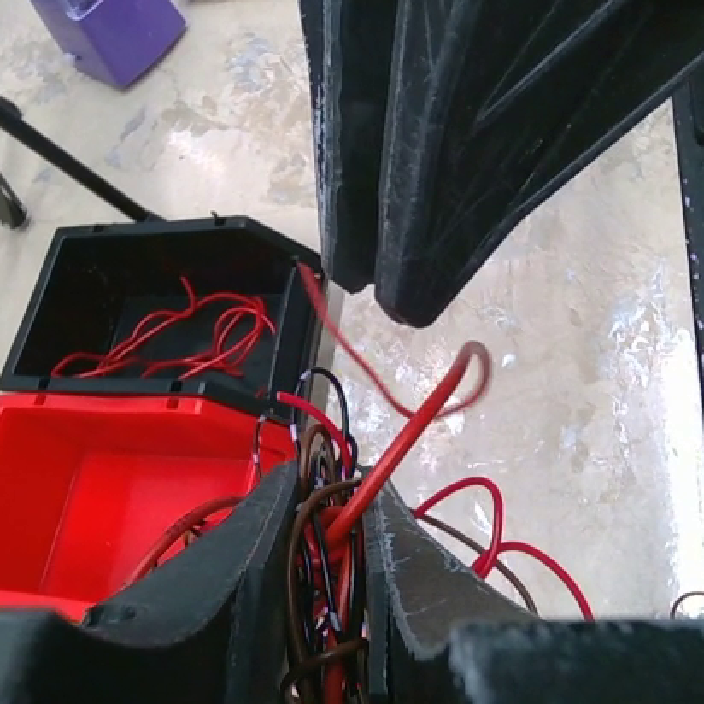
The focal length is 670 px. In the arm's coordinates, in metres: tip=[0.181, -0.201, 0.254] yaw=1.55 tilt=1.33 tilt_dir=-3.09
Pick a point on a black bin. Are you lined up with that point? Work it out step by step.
Black bin: pixel (110, 274)
Spot straight below the gripper: (329, 484)
Error right in the picture: about -0.234 m
Error up in the picture: about 0.236 m
Picture right, in the arm's axes = (cos(yaw), sin(yaw)) = (cos(1.55), sin(1.55)) = (0.021, 1.000)
Picture up, in the arm's axes = (-sin(yaw), cos(yaw)) = (-1.000, 0.021)
Move = error right * picture right + error up * picture up = -0.234 * (0.021, 1.000) + 0.236 * (-1.000, 0.021) = (-0.241, -0.229) m
Target = tip + move = (0.181, -0.201) + (-0.241, -0.229) = (-0.060, -0.430) m
Length of the move = sqrt((-0.241)^2 + (-0.229)^2) = 0.332 m
Lined up (within 0.02 m)? 0.332 >= 0.02, so no
